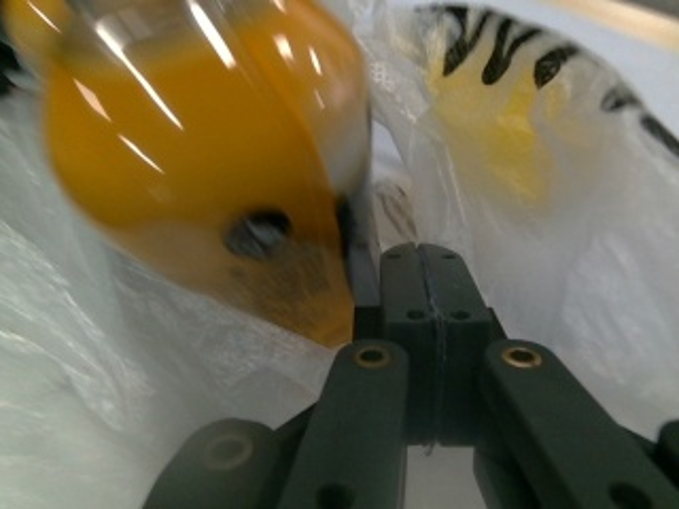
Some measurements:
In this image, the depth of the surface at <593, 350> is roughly 15.0 centimetres.
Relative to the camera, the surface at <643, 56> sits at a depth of 26.0 centimetres.
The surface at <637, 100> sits 23.6 centimetres from the camera.
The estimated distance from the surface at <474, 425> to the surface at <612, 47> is 28.8 centimetres.
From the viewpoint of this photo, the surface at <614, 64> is 26.0 centimetres away.
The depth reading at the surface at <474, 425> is 7.7 centimetres.
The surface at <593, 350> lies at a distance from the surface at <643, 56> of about 21.0 centimetres.
